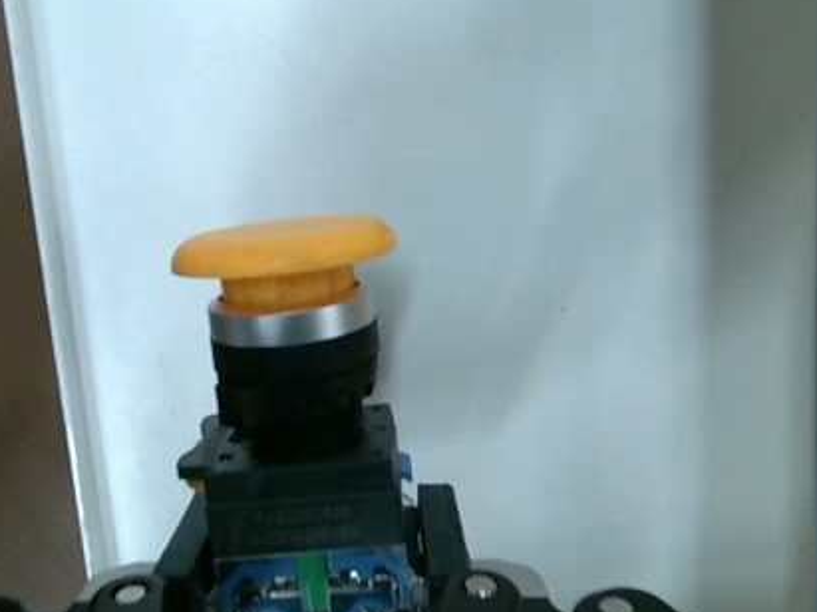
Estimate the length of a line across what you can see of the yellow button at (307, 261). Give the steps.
Real span ≈ 3.2 cm
Edges: (204, 275), (388, 251)
Span in the image = sqrt((388 - 204)^2 + (275 - 251)^2) = 186 px
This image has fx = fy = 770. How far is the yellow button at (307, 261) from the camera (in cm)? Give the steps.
Depth = focal length * real span / span in the image = 770 * 3.2 / 186 = 13.2 cm
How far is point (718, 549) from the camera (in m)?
0.210
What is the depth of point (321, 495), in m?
0.126
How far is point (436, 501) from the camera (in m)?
0.148
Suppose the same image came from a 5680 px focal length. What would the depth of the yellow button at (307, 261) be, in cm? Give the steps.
Depth = focal length * real span / span in the image = 5680 * 3.2 / 186 = 97.7 cm
